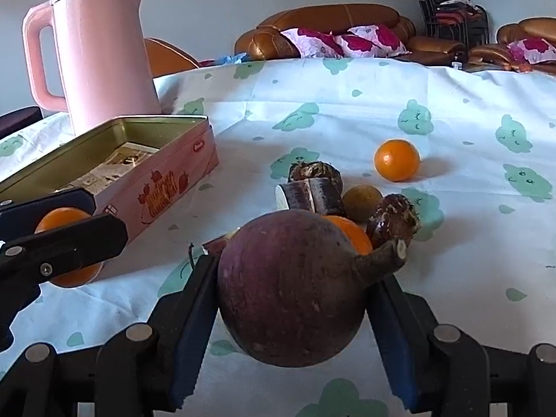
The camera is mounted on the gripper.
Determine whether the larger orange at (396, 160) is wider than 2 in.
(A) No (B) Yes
A
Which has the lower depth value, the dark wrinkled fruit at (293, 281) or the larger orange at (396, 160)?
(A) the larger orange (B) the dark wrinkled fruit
B
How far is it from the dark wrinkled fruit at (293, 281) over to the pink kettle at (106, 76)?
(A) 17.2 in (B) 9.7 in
A
